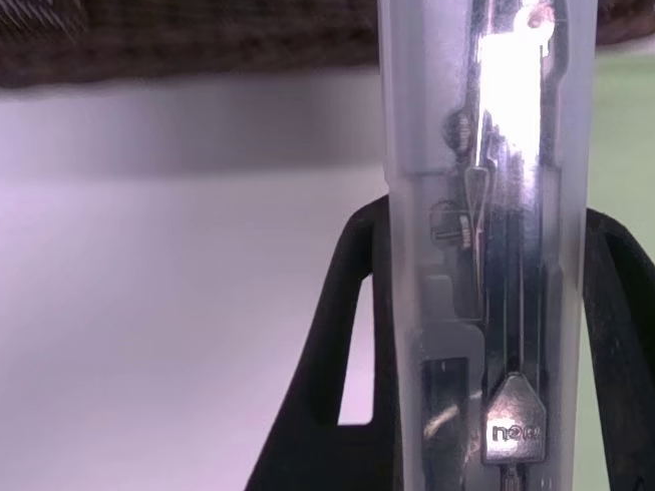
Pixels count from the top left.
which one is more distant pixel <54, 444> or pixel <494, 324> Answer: pixel <54, 444>
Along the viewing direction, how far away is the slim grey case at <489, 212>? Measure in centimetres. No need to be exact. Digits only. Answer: 13
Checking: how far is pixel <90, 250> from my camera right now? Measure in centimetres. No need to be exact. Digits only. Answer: 34
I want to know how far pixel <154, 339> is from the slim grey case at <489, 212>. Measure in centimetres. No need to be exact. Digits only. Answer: 22
